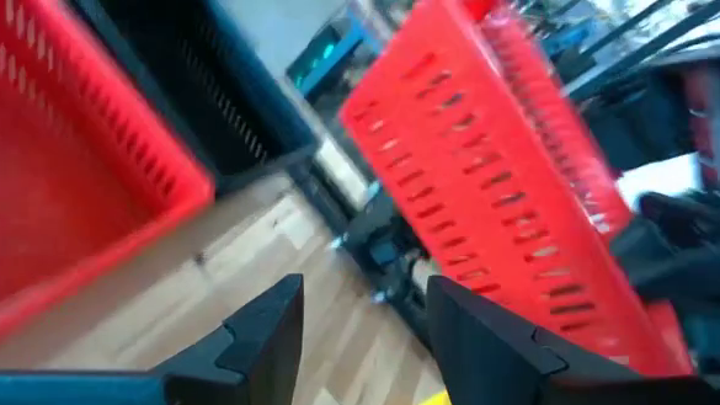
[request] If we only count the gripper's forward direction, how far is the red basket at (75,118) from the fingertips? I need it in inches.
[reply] approx. 4.7 inches
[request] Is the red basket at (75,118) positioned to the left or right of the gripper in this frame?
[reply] left
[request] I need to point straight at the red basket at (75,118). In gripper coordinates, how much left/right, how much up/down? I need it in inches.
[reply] left by 5.9 inches, up by 1.5 inches
